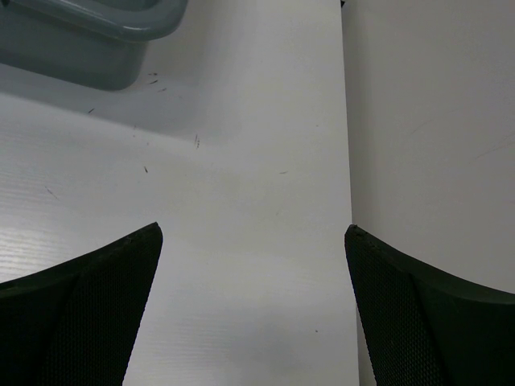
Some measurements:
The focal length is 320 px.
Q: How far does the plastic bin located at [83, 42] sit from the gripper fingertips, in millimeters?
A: roughly 238mm
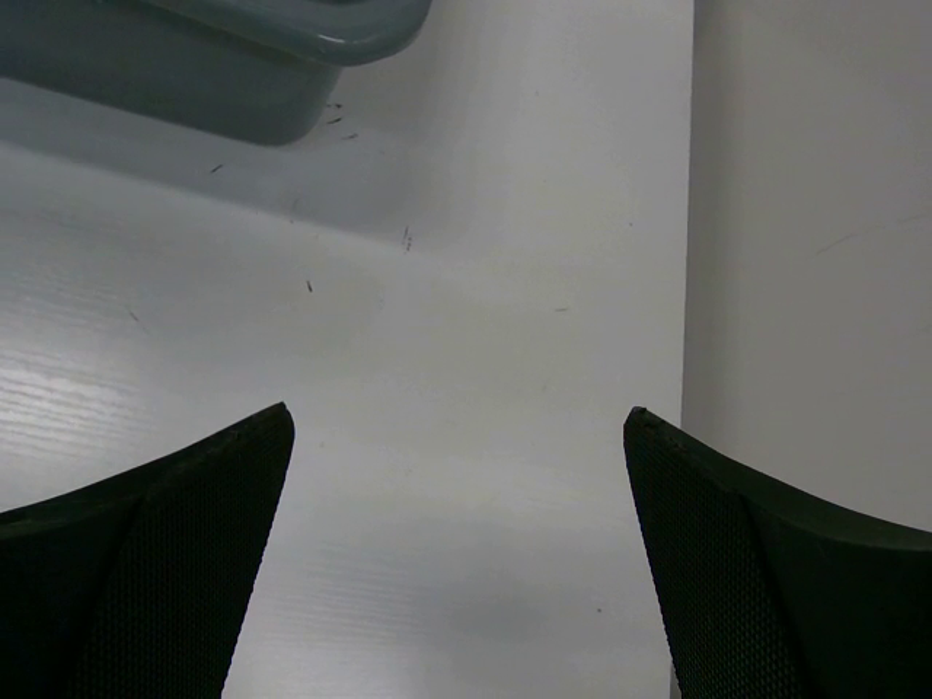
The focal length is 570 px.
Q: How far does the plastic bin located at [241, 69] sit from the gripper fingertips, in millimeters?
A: roughly 223mm
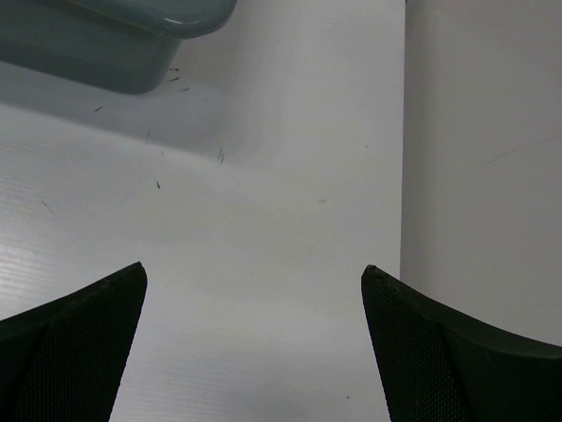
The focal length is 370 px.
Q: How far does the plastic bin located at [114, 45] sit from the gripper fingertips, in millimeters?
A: roughly 228mm
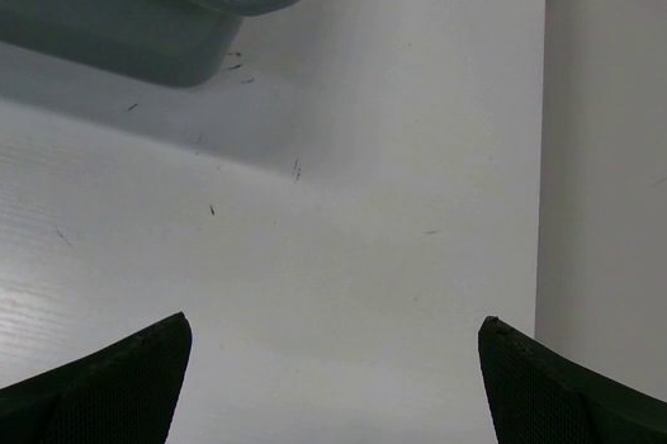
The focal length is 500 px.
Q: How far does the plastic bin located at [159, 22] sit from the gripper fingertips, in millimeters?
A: roughly 223mm
